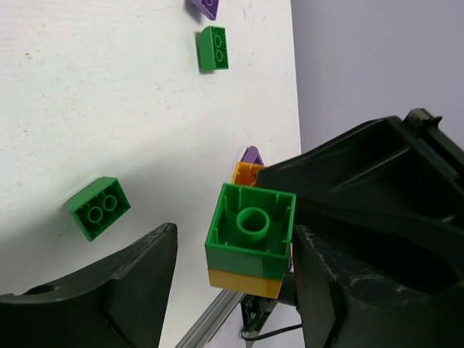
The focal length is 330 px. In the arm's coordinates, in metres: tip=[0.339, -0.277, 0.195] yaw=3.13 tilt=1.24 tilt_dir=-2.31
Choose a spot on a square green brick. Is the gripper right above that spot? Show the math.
Square green brick: pixel (212, 42)
Spot straight below the gripper: (233, 231)
Offset right in the image: about 0.196 m (measured in the arm's xy plane; from this camera angle, the point appears left of the landing spot)
Offset up in the image: about 0.168 m
Image right, in the arm's axes = (cos(yaw), sin(yaw)) = (cos(3.13), sin(3.13)) = (-1.000, 0.012)
Image up, in the arm's axes = (-sin(yaw), cos(yaw)) = (-0.012, -1.000)
Move = offset right * image right + offset up * image up = 0.196 * (-1.000, 0.012) + 0.168 * (-0.012, -1.000) = (-0.198, -0.166) m
Target = tip + move = (0.339, -0.277) + (-0.198, -0.166) = (0.141, -0.443) m
Length of the move = sqrt((-0.198)^2 + (-0.166)^2) = 0.258 m
Lined up (within 0.02 m)? 0.258 >= 0.02, so no
